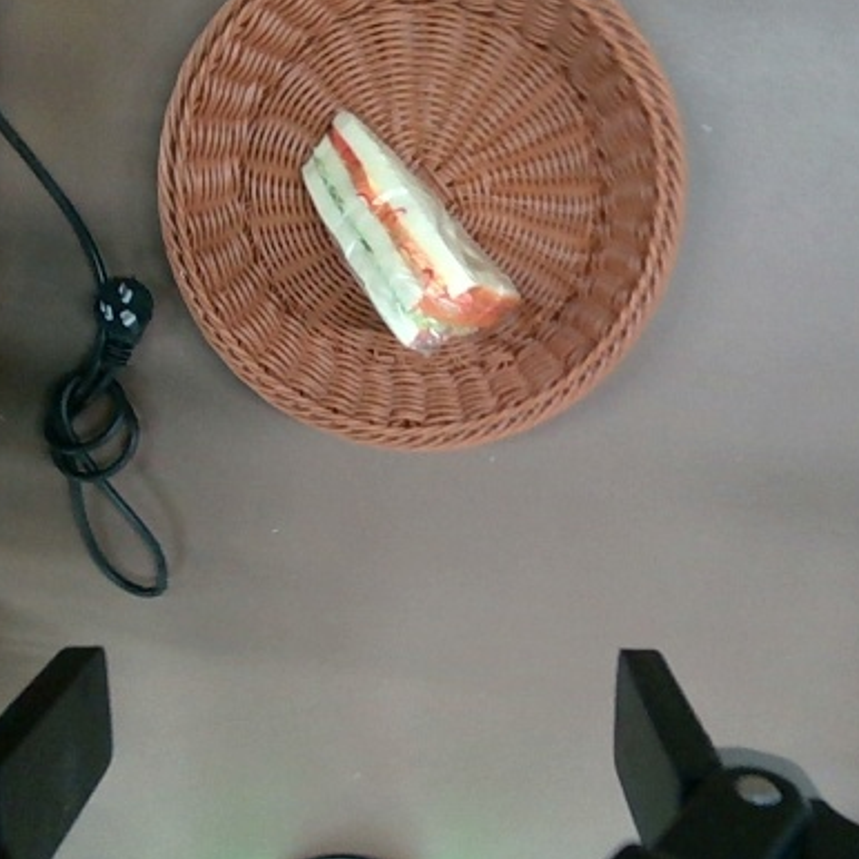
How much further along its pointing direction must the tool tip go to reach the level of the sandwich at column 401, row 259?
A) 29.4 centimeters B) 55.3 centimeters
A
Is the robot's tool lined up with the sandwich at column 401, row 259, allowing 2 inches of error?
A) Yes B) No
B
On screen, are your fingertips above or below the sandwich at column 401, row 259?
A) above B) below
B
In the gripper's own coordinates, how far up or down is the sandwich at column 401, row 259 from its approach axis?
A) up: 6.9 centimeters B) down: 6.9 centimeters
A
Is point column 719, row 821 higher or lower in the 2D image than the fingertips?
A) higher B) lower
B
